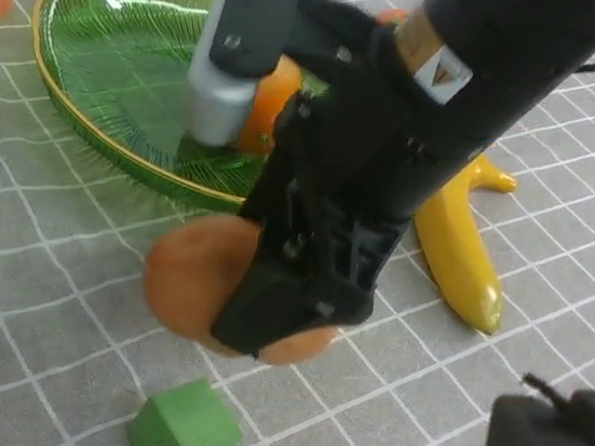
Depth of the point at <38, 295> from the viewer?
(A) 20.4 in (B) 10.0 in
A
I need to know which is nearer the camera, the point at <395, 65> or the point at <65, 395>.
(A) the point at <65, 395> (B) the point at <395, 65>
B
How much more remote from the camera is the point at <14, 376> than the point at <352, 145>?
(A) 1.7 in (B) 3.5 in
B
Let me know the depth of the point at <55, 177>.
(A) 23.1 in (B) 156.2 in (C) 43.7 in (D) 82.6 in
A
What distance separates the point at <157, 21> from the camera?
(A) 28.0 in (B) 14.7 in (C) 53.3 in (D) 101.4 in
A
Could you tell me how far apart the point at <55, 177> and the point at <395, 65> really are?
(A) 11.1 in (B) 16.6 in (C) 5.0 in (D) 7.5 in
A
